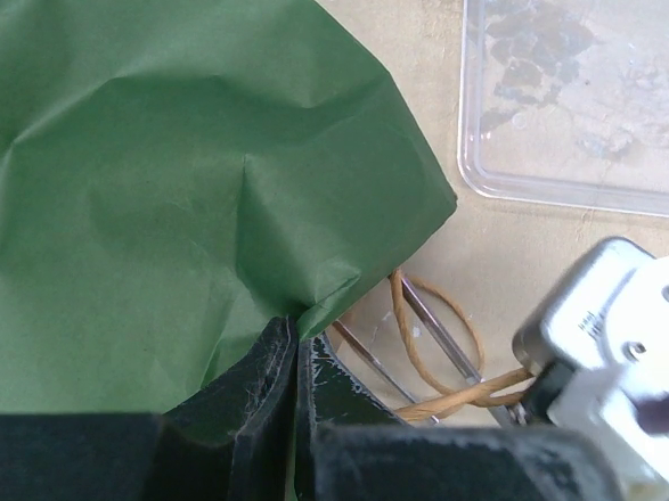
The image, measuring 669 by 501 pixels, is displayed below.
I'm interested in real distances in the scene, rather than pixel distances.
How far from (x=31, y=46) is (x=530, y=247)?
1.036ft

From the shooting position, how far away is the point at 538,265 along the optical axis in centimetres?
33.4

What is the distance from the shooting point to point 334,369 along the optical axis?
10.2 cm

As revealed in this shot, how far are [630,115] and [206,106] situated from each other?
0.300 m

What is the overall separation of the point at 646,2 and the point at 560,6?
0.072 metres

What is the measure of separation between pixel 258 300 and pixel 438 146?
16.9cm

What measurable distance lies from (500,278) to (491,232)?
3.1 centimetres

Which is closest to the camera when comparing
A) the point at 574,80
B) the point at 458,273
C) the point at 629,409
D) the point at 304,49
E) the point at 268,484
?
the point at 268,484

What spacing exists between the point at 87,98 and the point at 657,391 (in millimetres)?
259

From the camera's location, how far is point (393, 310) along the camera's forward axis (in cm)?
31.2

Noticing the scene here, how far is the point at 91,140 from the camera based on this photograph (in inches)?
9.56

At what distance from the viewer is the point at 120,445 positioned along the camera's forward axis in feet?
0.106

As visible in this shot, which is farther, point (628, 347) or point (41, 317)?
point (41, 317)

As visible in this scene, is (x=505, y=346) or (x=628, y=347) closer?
(x=628, y=347)

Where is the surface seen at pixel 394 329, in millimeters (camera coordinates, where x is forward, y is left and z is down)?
(312, -38, 50)

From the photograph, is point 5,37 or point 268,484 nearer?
point 268,484

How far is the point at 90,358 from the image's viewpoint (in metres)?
0.242

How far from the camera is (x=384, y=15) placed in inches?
12.60

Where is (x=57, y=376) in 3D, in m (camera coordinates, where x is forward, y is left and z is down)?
(0.240, 0.138, 0.063)

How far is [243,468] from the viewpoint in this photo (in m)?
0.055

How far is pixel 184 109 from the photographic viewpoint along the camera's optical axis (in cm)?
23.7

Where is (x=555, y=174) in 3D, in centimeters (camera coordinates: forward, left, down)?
(33.9, -15.2, -5.2)

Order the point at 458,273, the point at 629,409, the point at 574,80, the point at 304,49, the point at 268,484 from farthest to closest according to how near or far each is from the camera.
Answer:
1. the point at 574,80
2. the point at 458,273
3. the point at 304,49
4. the point at 629,409
5. the point at 268,484
